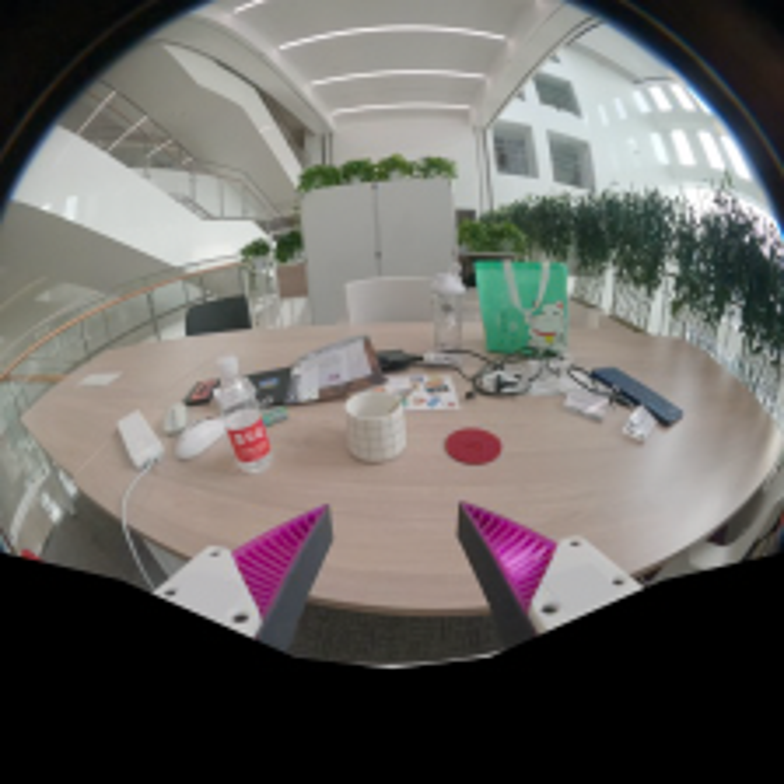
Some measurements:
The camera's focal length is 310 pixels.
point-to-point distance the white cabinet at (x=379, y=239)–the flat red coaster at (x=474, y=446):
276.6 centimeters
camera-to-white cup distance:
41.1 centimeters
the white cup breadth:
7.9 centimeters
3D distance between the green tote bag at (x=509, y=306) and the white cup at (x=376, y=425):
53.5 centimeters
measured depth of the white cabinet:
273.2 centimeters
